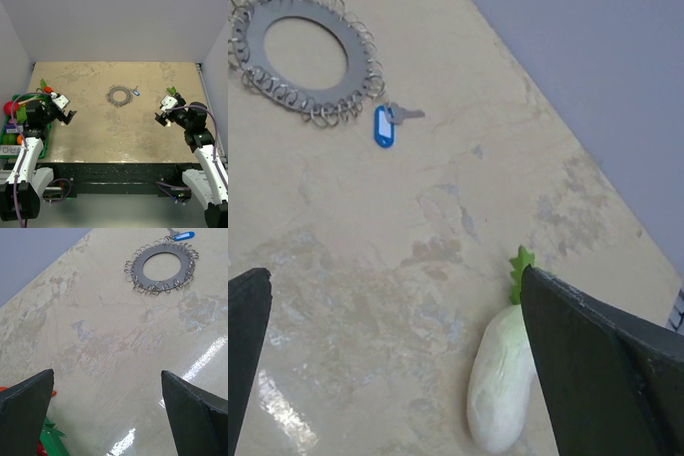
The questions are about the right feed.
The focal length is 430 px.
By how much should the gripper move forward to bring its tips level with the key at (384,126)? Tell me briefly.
About 0.279 metres.
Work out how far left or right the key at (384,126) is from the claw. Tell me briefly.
Estimate: 0.013 metres to the left.
